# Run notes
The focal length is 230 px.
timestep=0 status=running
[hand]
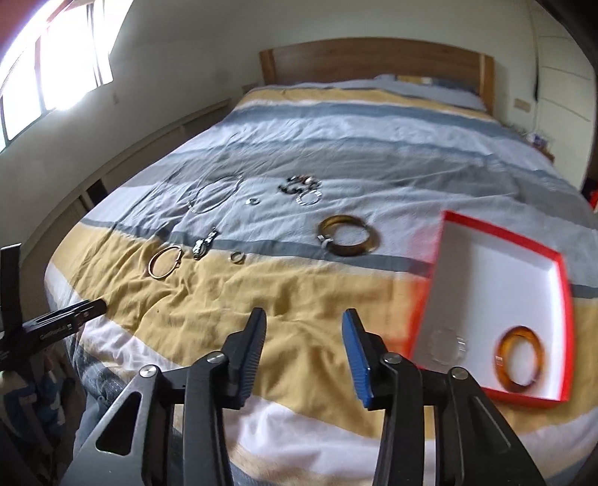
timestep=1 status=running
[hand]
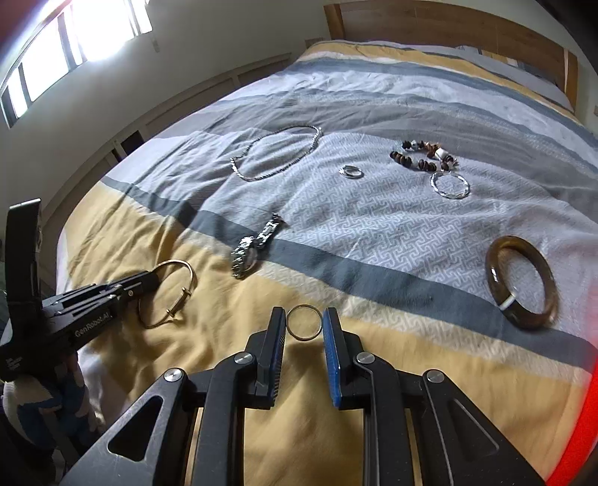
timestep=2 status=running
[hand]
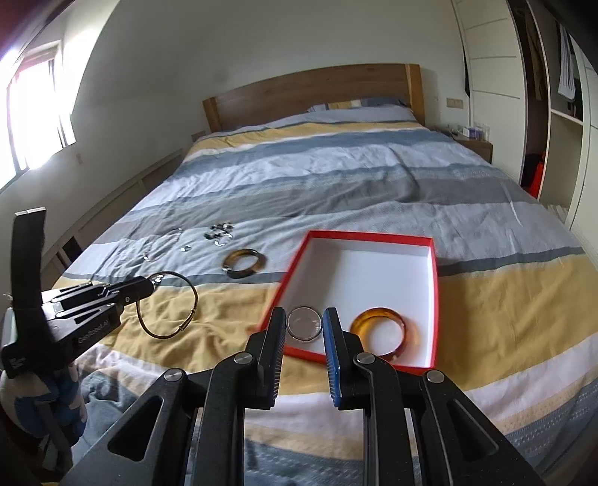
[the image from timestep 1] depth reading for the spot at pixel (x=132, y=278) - 0.163 m.
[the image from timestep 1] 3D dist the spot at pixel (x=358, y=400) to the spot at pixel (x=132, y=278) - 0.201 m.
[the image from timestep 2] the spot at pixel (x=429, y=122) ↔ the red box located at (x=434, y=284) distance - 1.939 m.
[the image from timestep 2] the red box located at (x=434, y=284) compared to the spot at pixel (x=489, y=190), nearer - The red box located at (x=434, y=284).
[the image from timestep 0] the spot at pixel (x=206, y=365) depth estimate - 0.068 m.
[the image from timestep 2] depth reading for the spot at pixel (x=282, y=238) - 0.455 m.
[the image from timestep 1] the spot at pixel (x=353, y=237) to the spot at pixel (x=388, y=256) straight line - 0.030 m.
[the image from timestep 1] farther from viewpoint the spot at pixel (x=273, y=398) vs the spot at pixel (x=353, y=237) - The spot at pixel (x=353, y=237).
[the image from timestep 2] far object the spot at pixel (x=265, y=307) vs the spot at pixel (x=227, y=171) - The spot at pixel (x=227, y=171).
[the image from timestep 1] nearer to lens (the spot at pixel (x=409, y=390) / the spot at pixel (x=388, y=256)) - The spot at pixel (x=409, y=390).
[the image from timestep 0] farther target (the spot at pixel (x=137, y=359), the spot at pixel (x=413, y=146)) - The spot at pixel (x=413, y=146).
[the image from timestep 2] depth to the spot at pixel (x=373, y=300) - 0.304 m.
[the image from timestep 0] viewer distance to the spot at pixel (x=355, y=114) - 0.816 m.
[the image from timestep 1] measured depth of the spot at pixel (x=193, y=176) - 0.272 m.
